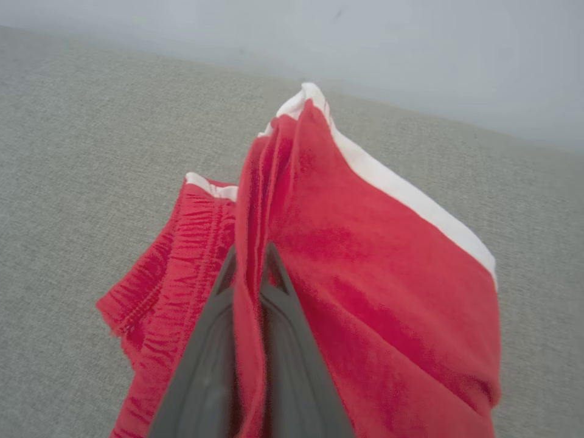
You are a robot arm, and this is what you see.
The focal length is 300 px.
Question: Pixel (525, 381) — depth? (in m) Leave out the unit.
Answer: 0.15

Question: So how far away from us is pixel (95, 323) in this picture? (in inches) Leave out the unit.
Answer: 6

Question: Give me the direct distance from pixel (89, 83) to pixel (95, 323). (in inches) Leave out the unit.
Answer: 8

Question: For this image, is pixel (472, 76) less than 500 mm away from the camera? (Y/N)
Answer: Y

